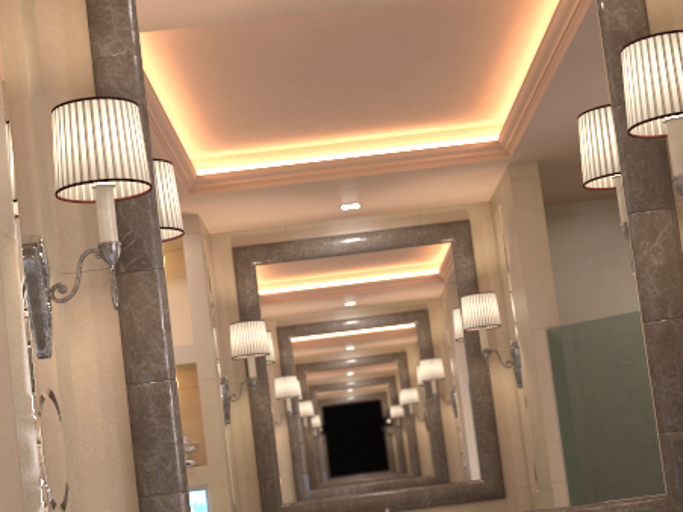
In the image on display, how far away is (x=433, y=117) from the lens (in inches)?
107

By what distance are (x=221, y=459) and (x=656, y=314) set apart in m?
0.90

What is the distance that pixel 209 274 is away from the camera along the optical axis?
8.78 ft

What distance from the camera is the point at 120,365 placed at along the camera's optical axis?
105 inches

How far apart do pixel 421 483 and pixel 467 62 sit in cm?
85

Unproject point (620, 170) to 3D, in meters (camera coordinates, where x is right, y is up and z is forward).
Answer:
(0.56, 0.17, 2.70)

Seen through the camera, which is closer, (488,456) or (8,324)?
(8,324)

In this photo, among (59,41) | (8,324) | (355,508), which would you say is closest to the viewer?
(8,324)

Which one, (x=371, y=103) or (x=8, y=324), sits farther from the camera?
(x=371, y=103)

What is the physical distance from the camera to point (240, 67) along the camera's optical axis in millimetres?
2741

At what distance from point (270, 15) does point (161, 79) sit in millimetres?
256

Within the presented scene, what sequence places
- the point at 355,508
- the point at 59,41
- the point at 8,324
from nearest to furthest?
the point at 8,324
the point at 355,508
the point at 59,41

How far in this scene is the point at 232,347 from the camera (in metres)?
2.65

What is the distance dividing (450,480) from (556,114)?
2.52 feet

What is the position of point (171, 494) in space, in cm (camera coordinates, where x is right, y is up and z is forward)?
(-33, -46, 259)

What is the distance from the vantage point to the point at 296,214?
269cm

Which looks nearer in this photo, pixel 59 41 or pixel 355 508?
pixel 355 508

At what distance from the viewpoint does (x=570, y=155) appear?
107 inches

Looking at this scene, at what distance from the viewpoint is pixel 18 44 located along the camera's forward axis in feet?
8.37

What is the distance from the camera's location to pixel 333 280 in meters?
2.67

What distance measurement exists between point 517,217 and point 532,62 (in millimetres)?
319

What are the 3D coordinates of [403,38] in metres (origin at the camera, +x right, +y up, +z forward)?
(0.13, 0.44, 2.75)
